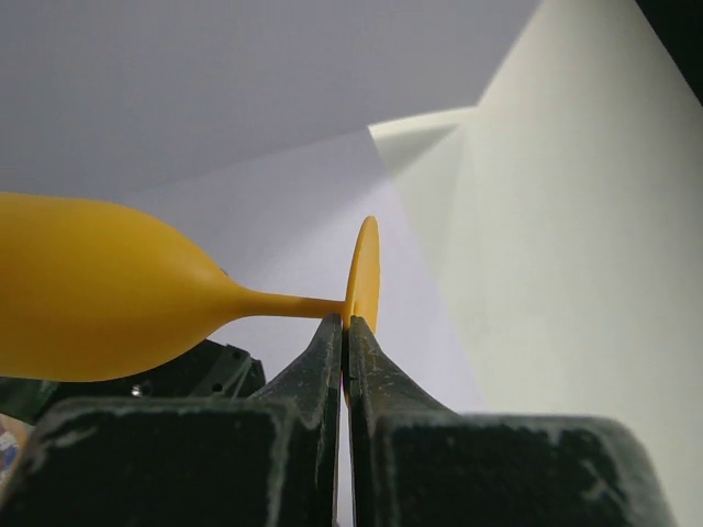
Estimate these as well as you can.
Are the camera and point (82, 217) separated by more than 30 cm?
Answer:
No
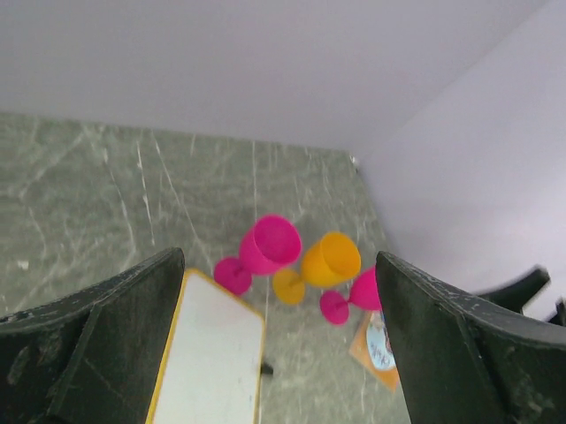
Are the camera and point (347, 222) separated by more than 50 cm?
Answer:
Yes
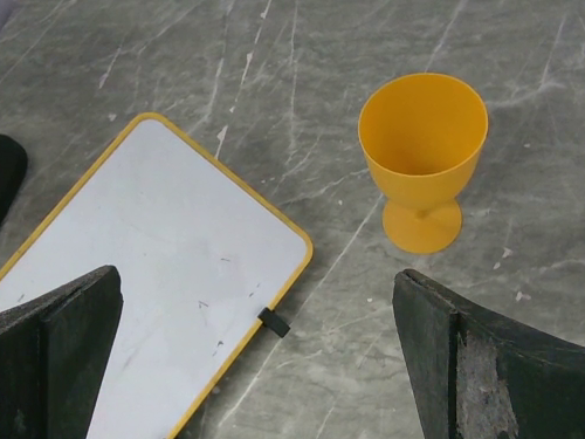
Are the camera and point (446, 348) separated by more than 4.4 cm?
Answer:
Yes
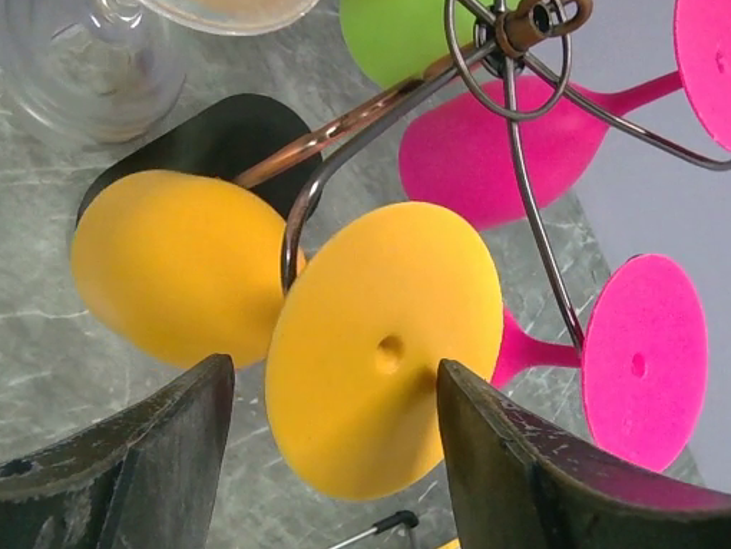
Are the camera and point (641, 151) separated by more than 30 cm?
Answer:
Yes
